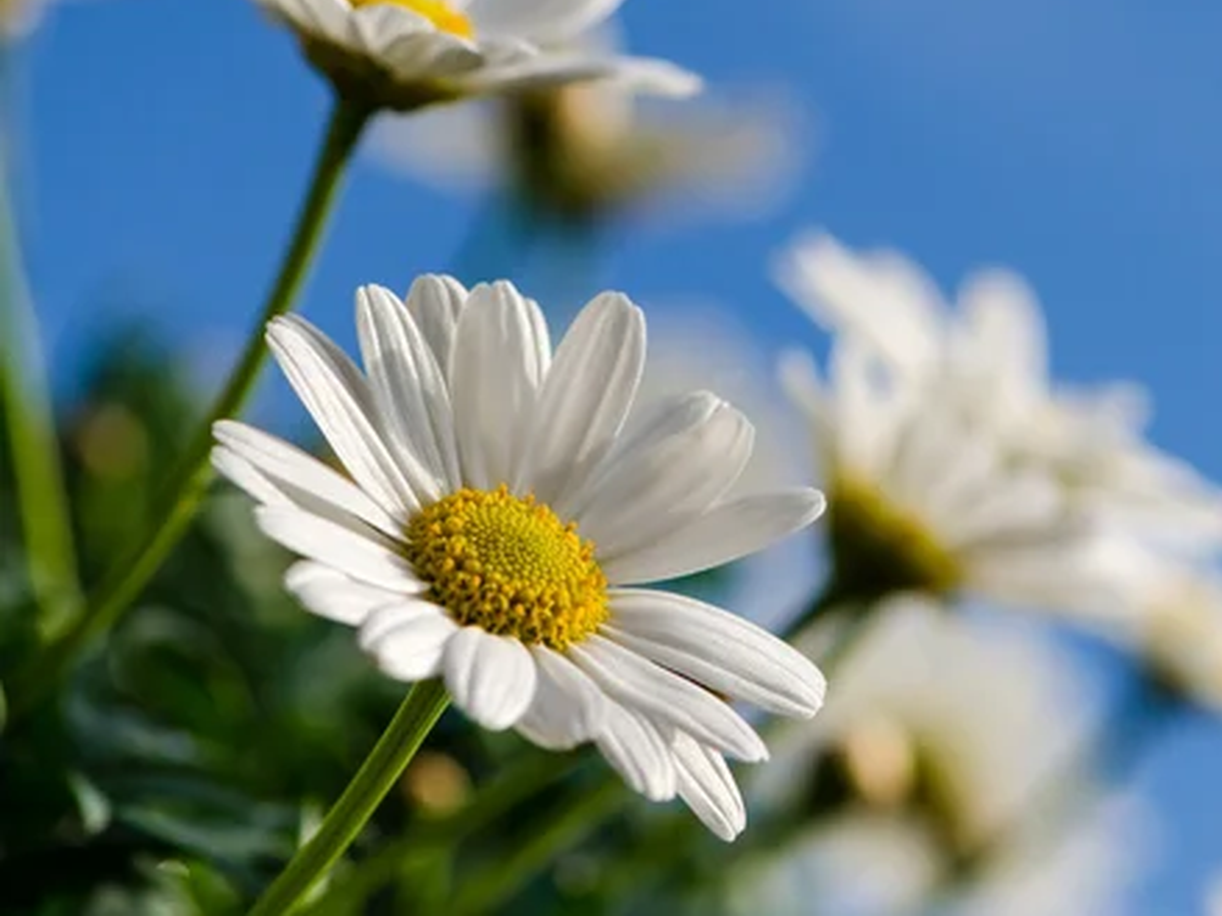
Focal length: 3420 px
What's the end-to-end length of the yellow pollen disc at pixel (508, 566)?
1.4cm
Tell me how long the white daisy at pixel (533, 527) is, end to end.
4.2cm
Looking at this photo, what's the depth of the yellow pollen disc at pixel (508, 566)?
21.6cm
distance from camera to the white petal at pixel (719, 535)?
22.4cm
